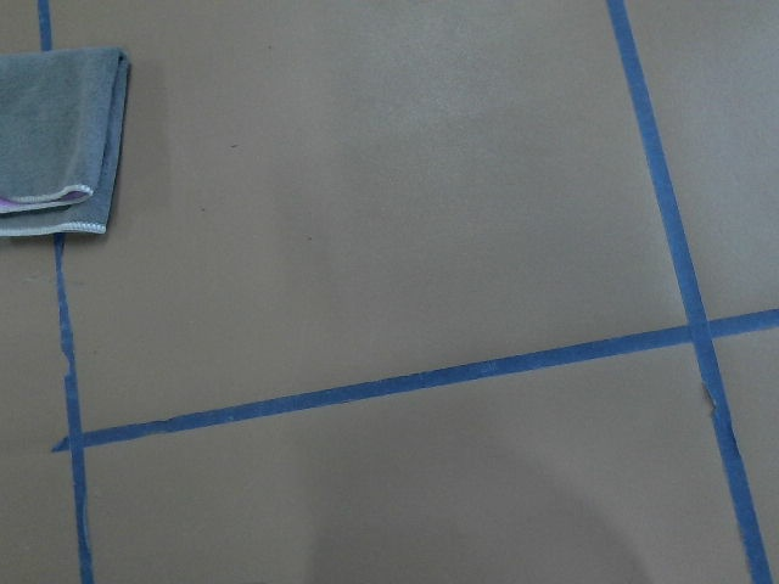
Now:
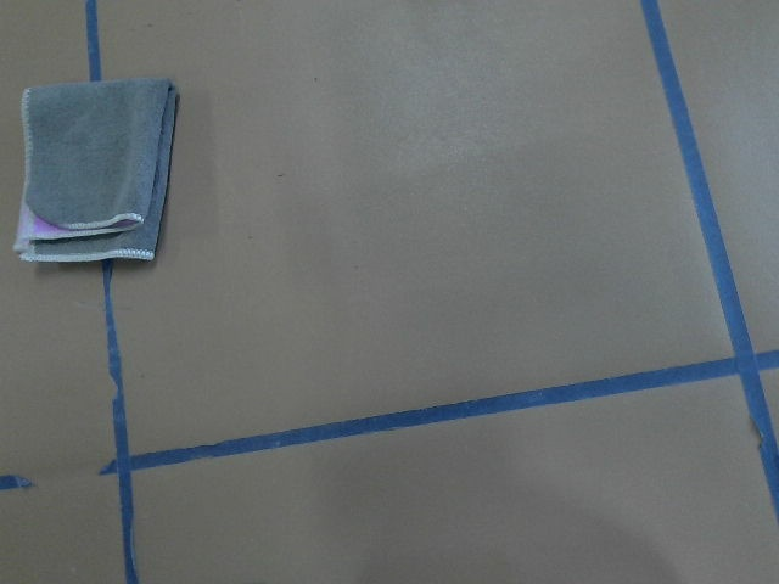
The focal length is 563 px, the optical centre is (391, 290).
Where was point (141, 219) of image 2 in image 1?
[90, 191]
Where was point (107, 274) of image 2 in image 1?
[59, 248]
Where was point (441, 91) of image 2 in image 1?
[396, 59]
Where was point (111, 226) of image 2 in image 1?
[60, 199]
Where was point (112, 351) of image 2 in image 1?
[64, 326]
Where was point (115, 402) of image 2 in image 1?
[67, 378]
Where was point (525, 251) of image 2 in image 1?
[480, 220]
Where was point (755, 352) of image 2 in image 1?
[708, 319]
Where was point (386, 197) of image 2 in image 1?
[340, 167]
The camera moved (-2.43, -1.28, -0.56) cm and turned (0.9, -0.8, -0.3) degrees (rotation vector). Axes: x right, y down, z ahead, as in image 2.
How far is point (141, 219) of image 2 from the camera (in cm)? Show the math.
Same point in image 1: (90, 191)
Lens distortion: small
Corrected for the turn = (90, 191) rotated by (-0.9, 0.8, 0.3) degrees = (101, 199)
Shift in x = 101 - 141 = -40 px
Pixels from centre = 101 - 391 = -290 px
Depth = (focal length * move right - pixels from centre * move ahead) / shift = (563 * (-2.43) - (-290) * (-0.56)) / (-40) = (-1368.09 - 162.4) / (-40) = -1530.49 / (-40) = 38.3 cm
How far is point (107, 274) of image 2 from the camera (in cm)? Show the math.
Same point in image 1: (59, 248)
Lens distortion: small
Corrected for the turn = (59, 248) rotated by (-0.9, 0.8, 0.3) degrees = (70, 255)
Shift in x = 70 - 107 = -37 px
Pixels from centre = 70 - 391 = -321 px
Depth = (focal length * move right - pixels from centre * move ahead) / shift = (563 * (-2.43) - (-321) * (-0.56)) / (-37) = (-1368.09 - 179.76) / (-37) = -1547.85 / (-37) = 41.8 cm
